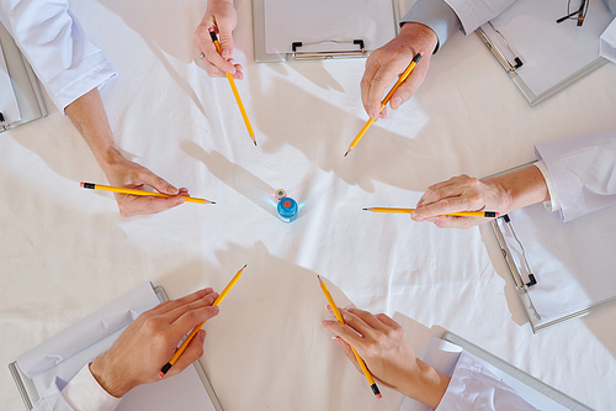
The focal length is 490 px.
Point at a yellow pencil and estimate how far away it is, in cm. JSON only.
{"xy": [139, 193], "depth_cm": 67.6}
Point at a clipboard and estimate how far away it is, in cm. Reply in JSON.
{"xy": [516, 373], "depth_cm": 69.0}
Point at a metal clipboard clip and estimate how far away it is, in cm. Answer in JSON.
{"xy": [329, 53], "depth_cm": 80.5}
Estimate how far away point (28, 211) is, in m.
0.739
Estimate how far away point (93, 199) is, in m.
0.744
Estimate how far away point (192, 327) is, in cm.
64.2
